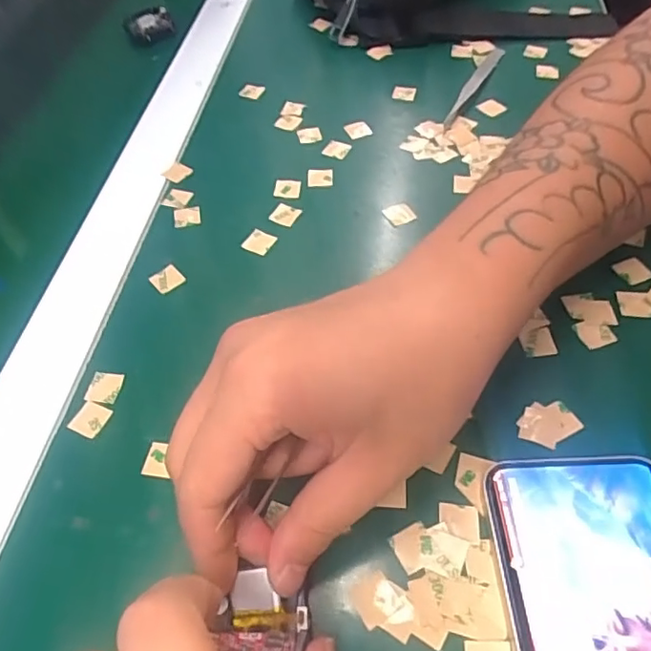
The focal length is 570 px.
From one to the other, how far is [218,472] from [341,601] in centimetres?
7.5

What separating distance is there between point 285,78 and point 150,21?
167 mm

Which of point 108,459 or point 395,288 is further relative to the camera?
point 108,459

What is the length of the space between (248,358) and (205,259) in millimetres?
154

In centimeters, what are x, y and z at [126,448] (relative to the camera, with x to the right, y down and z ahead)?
(-8.7, 5.3, 24.6)

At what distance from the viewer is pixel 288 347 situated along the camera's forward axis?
0.571 ft

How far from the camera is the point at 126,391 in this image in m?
0.26

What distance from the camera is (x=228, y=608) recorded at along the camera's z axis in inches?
7.87

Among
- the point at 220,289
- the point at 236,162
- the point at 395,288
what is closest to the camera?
the point at 395,288

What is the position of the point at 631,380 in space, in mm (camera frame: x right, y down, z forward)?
(138, 25, 259)

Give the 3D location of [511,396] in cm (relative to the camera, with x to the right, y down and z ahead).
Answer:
(8.2, 3.1, 25.3)

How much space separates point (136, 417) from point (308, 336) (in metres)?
0.12

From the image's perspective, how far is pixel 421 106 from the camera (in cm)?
39.8

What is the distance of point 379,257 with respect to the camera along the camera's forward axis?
311 millimetres

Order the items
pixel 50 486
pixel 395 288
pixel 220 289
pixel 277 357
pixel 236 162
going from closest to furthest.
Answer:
pixel 277 357 → pixel 395 288 → pixel 50 486 → pixel 220 289 → pixel 236 162

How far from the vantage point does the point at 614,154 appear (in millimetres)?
238

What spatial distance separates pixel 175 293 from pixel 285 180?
0.10m

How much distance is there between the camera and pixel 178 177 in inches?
14.08

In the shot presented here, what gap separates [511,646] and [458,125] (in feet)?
0.99

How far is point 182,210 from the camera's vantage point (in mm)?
337

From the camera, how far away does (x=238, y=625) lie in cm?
19.8

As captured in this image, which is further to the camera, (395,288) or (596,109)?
(596,109)
